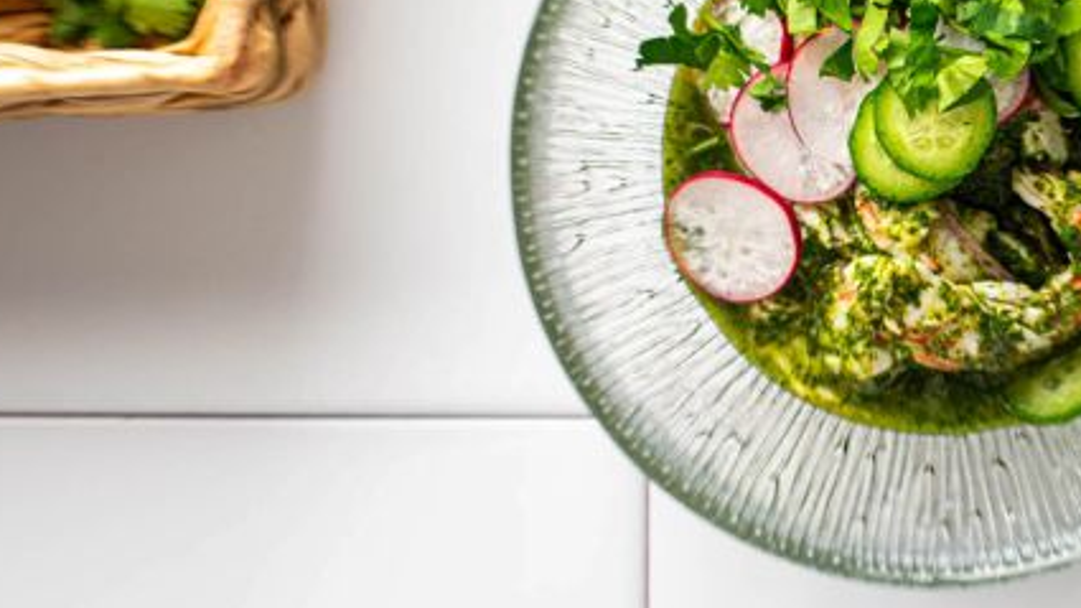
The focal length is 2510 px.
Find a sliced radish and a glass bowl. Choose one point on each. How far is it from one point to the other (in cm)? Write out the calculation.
Sliced radish: pixel (825, 97), depth ≈ 49.9 cm
Glass bowl: pixel (817, 449), depth ≈ 52.4 cm
Difference in the image plane ≈ 7.3 cm
Depth difference = 52.4 - 49.9 = 2.5 cm
Distance = √(difference in the image plane² + depth difference²) = √(7.3² + 2.5²) = 7.7 cm
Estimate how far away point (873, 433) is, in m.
0.521
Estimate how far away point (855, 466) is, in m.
0.524
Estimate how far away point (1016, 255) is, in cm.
50.3
